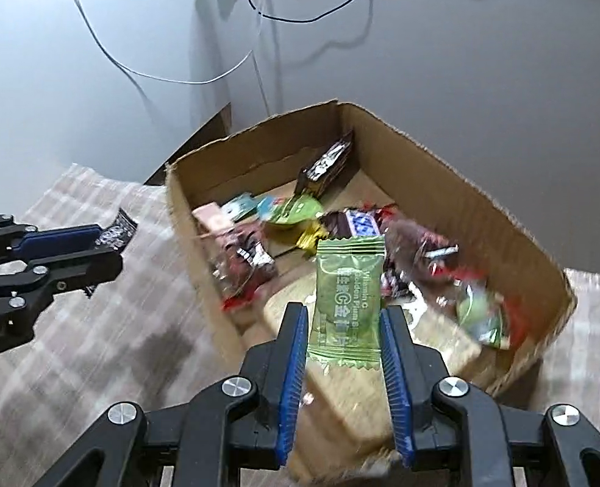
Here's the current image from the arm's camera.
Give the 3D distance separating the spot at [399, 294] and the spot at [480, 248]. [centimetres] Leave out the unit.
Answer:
8
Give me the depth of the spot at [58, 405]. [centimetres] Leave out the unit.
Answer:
22
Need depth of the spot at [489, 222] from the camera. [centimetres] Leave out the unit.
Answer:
21
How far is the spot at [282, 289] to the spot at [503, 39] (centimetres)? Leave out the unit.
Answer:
51
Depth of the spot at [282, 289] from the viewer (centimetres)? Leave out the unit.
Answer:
22
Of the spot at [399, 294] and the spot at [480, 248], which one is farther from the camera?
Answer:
spot at [480, 248]
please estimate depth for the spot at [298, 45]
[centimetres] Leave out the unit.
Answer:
62
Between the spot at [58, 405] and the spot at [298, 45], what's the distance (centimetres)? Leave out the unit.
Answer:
65
